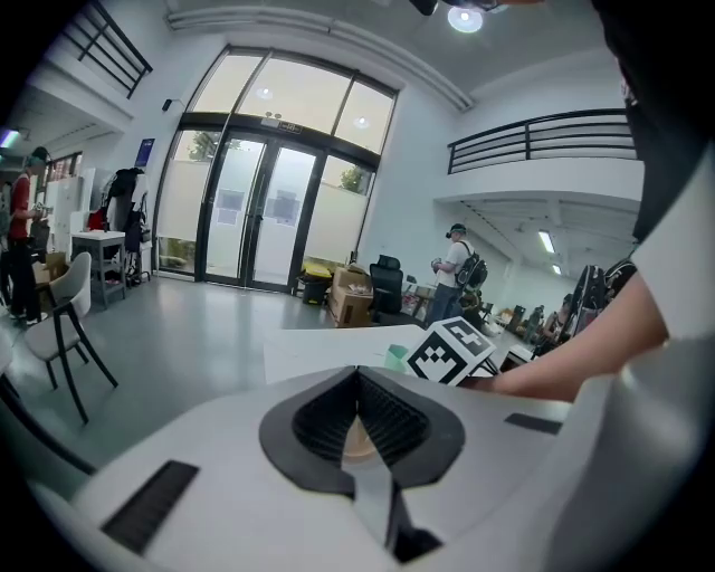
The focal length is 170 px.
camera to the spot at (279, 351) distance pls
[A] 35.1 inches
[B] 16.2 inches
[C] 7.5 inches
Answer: B
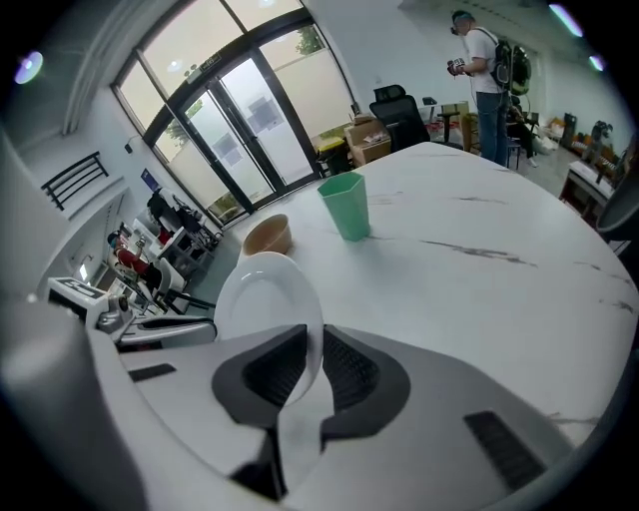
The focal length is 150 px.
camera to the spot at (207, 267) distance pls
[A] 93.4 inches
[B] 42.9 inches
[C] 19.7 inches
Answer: A
